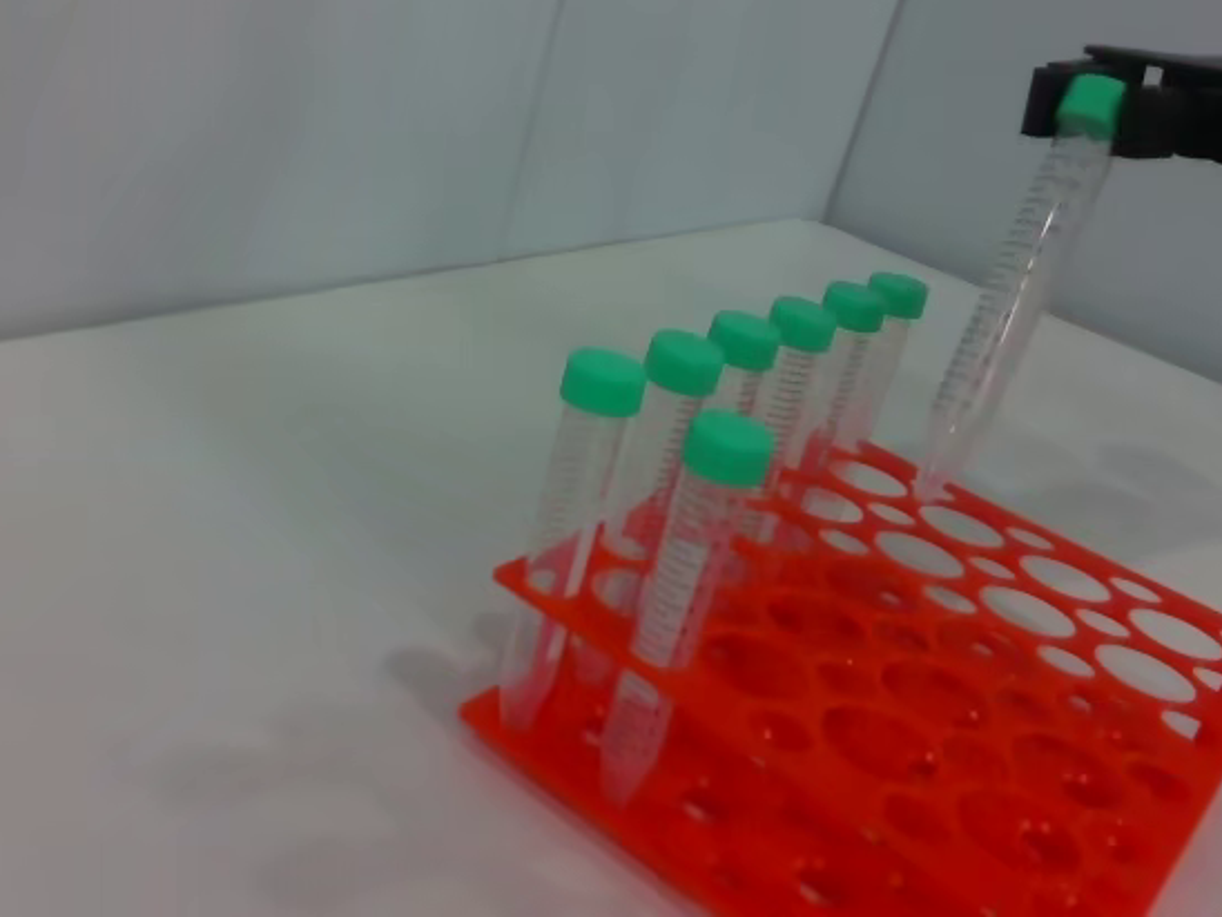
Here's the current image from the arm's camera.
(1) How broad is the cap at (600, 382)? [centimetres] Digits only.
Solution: 2.0
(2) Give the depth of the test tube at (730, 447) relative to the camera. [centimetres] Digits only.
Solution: 31.8
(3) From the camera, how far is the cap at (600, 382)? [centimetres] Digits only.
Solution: 33.7
